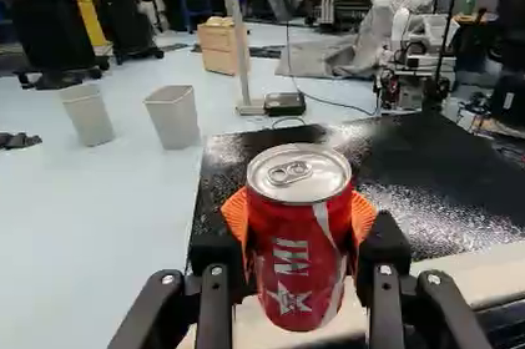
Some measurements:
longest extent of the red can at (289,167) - 11.6 cm.
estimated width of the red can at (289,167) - 4.8 cm.
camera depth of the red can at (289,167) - 16.3 cm.
